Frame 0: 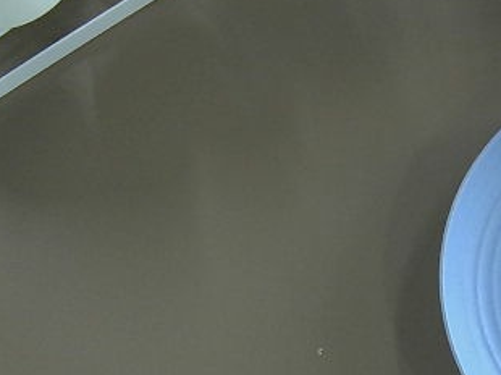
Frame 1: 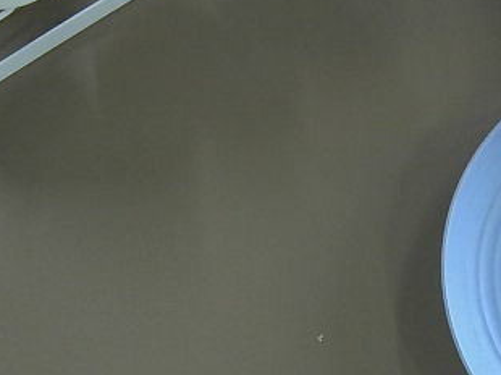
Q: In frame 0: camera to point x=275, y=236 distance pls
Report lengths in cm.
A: Roughly 41.5 cm
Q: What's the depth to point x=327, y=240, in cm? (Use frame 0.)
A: Roughly 41.0 cm
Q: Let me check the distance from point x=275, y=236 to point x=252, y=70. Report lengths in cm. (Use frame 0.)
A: Roughly 9.8 cm
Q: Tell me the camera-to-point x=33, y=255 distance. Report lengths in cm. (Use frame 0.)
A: Roughly 43.6 cm
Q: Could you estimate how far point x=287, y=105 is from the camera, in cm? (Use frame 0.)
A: Roughly 43.2 cm
